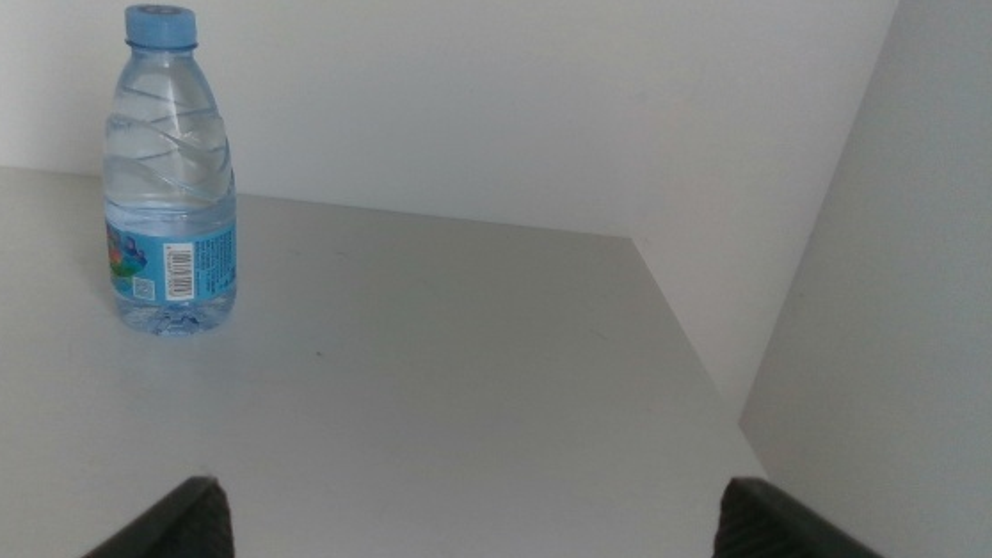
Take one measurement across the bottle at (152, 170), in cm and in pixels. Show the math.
Real size ≈ 6.3 cm
Endpoints: (104, 170), (232, 170)
Size in pixels = 232 - 104 = 128 px
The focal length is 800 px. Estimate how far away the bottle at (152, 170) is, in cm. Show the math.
Distance = focal length * real size / size in pixels = 800 * 6.3 / 128 = 39.4 cm
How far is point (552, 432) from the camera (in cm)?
40.9
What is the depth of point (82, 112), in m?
0.603
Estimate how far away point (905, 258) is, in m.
0.551
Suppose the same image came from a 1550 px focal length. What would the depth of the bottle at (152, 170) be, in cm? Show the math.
Distance = focal length * real size / size in pixels = 1550 * 6.3 / 128 = 76.3 cm
